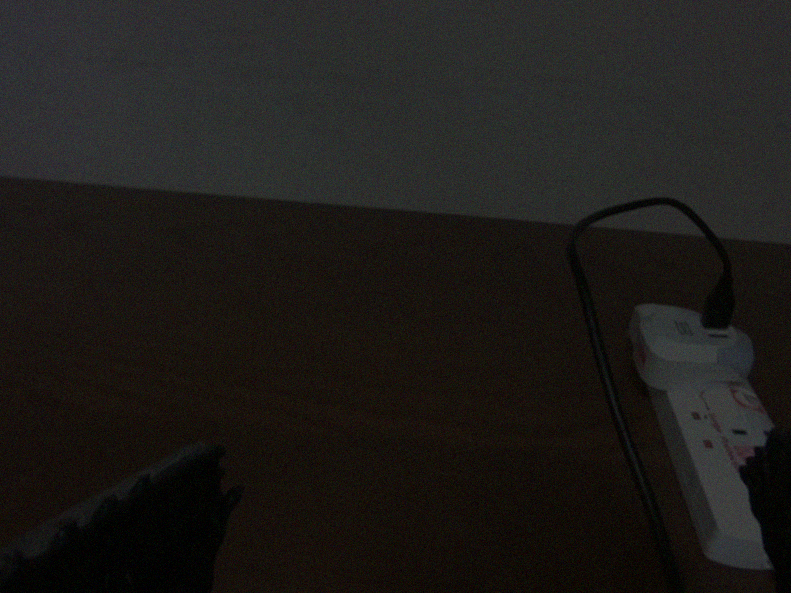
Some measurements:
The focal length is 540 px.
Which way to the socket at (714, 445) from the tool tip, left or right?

Easy: right.

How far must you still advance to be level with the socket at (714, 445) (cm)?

16.7cm in the pointing direction.

